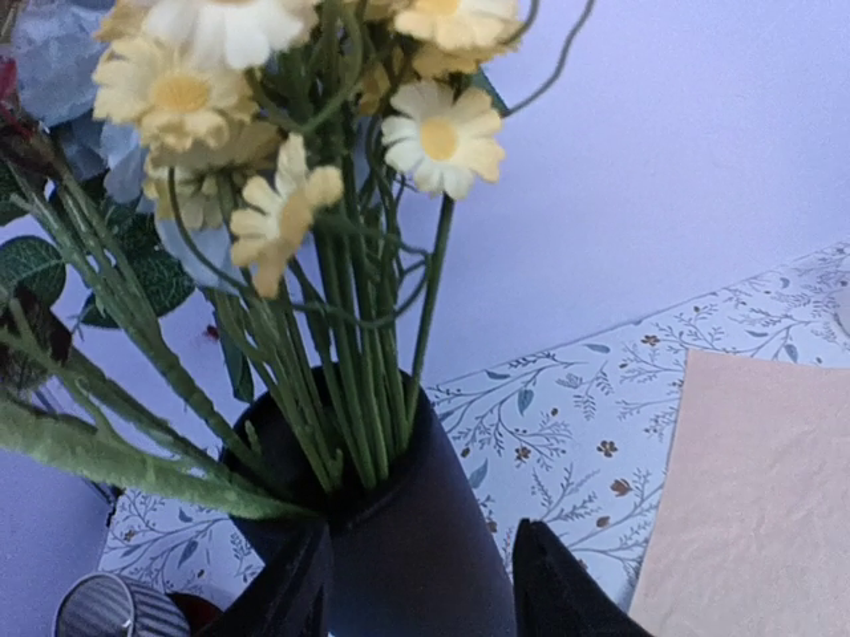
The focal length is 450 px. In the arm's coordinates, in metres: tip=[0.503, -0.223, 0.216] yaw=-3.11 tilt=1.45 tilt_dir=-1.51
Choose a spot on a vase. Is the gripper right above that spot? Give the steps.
Vase: at (417, 569)
Going straight down, the gripper lands: below the picture
Gap right in the picture ≈ -0.009 m
Gap up in the picture ≈ 0.010 m
Picture right, in the arm's axes = (cos(yaw), sin(yaw)) = (cos(-3.11), sin(-3.11)) = (-1.000, -0.032)
Picture up, in the arm's axes = (-sin(yaw), cos(yaw)) = (0.032, -1.000)
Move = gap right * picture right + gap up * picture up = -0.009 * (-1.000, -0.032) + 0.010 * (0.032, -1.000) = (0.009, -0.010) m
Goal = tip + move = (0.503, -0.223) + (0.009, -0.010) = (0.512, -0.233) m
Distance to move = sqrt(0.009^2 + (-0.010)^2) = 0.013 m
Lined up (within 0.02 m)? 0.013 < 0.02, so yes
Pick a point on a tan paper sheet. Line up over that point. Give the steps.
Tan paper sheet: at (748, 556)
Going straight down, the gripper lands: below the picture
Gap right in the picture ≈ 0.179 m
Gap up in the picture ≈ 0.046 m
Picture right, in the arm's axes = (cos(yaw), sin(yaw)) = (cos(-3.11), sin(-3.11)) = (-1.000, -0.032)
Picture up, in the arm's axes = (-sin(yaw), cos(yaw)) = (0.032, -1.000)
Move = gap right * picture right + gap up * picture up = 0.179 * (-1.000, -0.032) + 0.046 * (0.032, -1.000) = (-0.178, -0.052) m
Goal = tip + move = (0.503, -0.223) + (-0.178, -0.052) = (0.325, -0.275) m
Distance to move = sqrt((-0.178)^2 + (-0.052)^2) = 0.185 m
Already lined up (within 0.02 m)? 0.185 >= 0.02, so no
